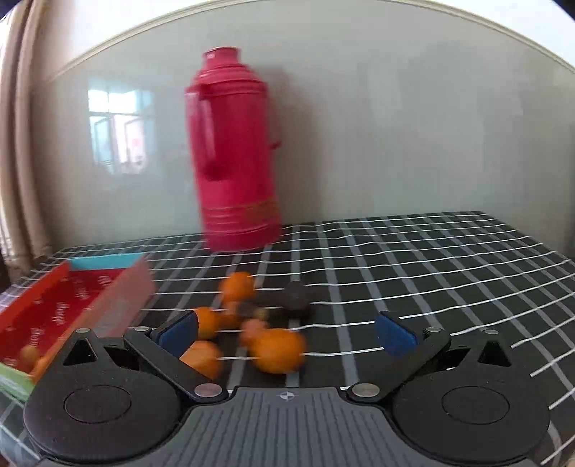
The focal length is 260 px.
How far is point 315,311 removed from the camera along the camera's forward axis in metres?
0.270

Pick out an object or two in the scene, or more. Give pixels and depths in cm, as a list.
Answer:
- black-and-white checked tablecloth (431, 259): 34.6 cm
- red thermos flask (235, 155): 39.0 cm

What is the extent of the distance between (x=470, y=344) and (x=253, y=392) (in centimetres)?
7.0

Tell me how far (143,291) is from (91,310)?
0.350 ft

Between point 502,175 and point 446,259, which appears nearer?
point 446,259

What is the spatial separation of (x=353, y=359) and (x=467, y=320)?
4.97 inches

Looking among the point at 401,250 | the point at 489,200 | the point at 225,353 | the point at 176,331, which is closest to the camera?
the point at 176,331

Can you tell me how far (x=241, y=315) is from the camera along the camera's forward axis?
0.777ft

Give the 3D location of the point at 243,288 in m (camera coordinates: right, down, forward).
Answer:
(-0.043, 0.040, 0.267)

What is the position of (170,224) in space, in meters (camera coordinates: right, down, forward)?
(-0.268, -0.054, 0.578)

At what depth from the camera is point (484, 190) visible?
0.527 metres

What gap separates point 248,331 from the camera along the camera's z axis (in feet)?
0.716

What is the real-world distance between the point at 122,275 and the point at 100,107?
20.46 inches

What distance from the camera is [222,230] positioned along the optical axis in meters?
0.434

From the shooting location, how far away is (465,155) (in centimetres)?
50.2

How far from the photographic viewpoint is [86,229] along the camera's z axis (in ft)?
1.927

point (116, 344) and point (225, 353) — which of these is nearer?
point (116, 344)

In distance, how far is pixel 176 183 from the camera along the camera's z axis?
0.547 m
